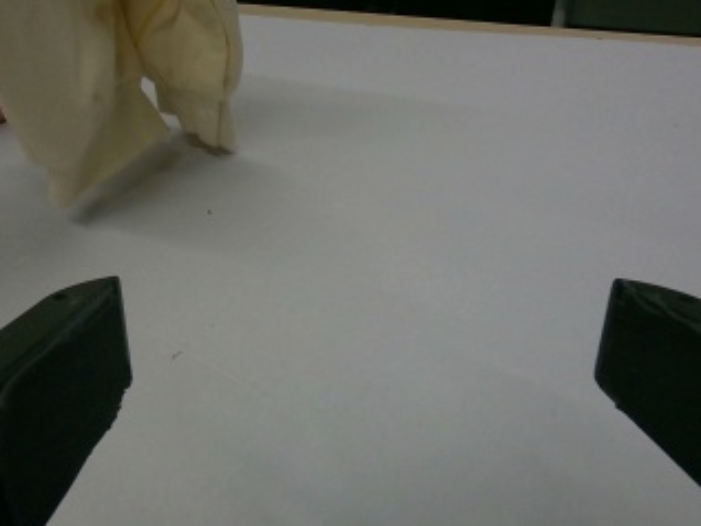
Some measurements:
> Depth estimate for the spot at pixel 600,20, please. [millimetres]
Estimated at 1465 mm.
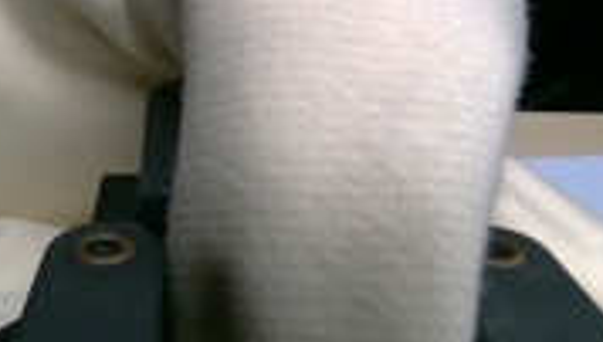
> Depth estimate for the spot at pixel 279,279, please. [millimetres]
Estimated at 71 mm.
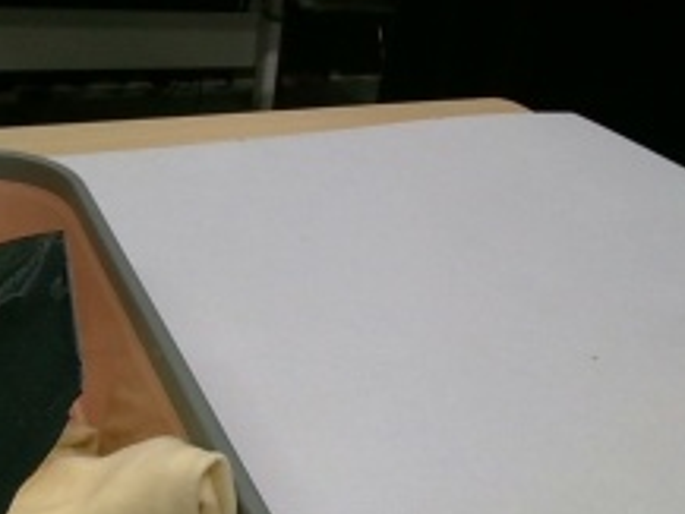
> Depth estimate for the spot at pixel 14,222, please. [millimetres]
Estimated at 280 mm.
